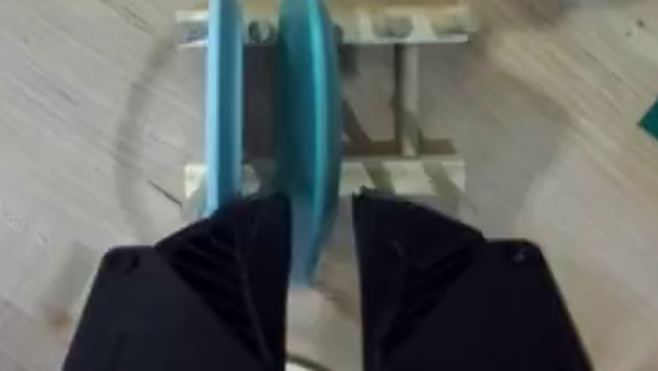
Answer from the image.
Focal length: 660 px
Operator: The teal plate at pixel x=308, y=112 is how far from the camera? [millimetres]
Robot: Depth: 201 millimetres.
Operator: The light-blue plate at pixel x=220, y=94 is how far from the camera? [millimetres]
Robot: Depth: 184 millimetres.
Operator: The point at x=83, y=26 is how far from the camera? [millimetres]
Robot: Depth: 289 millimetres.
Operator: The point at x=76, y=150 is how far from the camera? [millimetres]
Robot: Depth: 303 millimetres.
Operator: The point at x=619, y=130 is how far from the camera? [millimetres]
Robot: Depth: 310 millimetres.
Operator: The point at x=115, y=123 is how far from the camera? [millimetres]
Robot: Depth: 301 millimetres.
